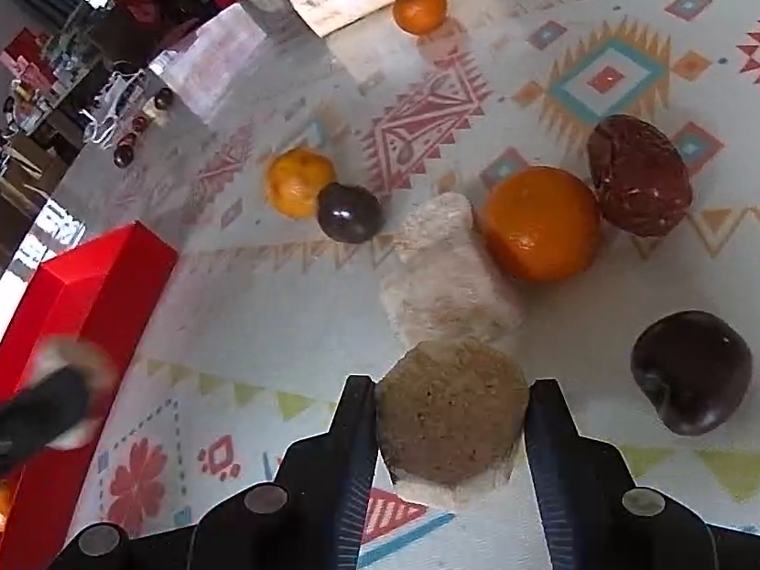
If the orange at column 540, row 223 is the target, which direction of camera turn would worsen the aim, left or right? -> left
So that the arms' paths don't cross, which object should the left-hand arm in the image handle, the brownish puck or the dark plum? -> the brownish puck
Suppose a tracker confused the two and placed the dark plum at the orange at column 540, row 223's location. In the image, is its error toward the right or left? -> left
